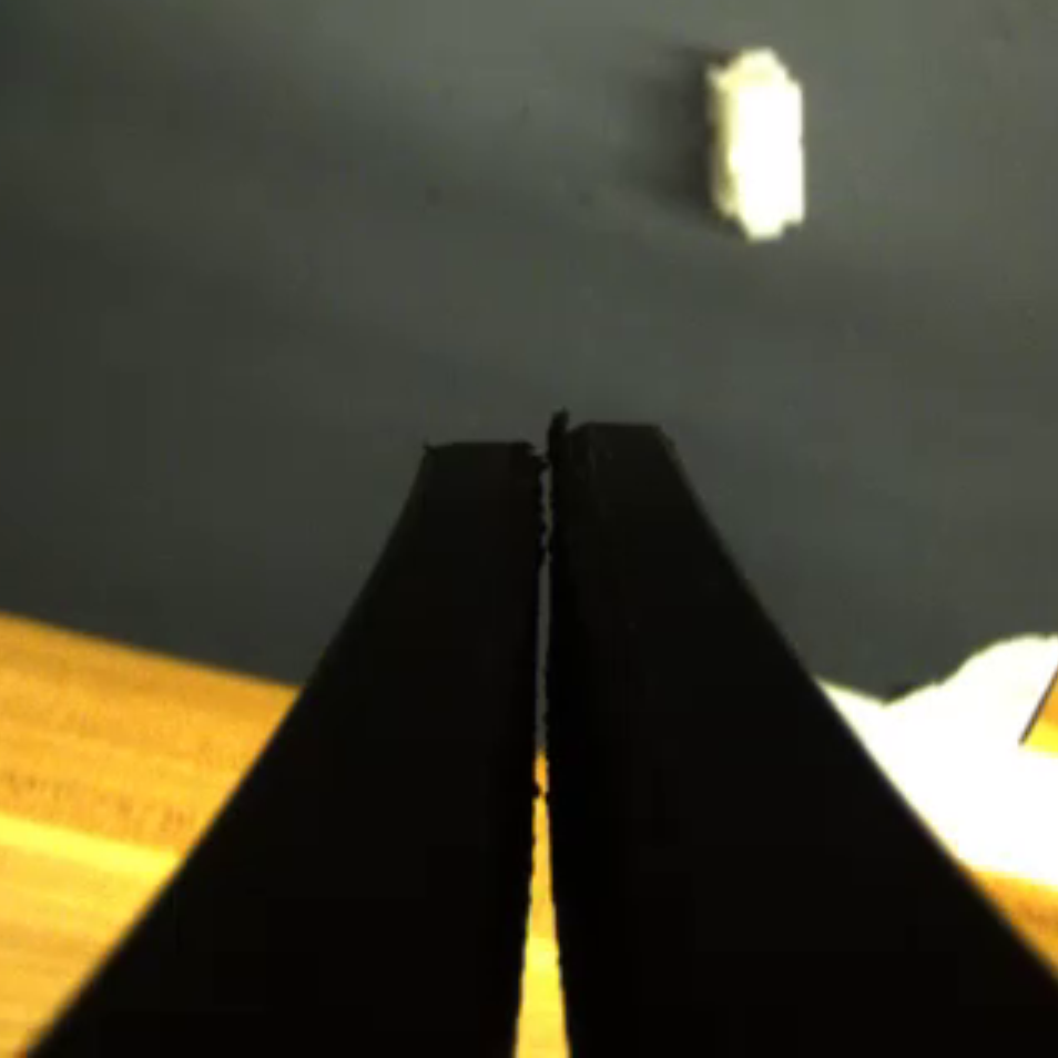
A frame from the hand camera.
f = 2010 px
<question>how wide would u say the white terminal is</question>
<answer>11 millimeters</answer>
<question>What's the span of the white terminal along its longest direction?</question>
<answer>26 millimeters</answer>
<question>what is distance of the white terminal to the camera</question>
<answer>266 millimeters</answer>
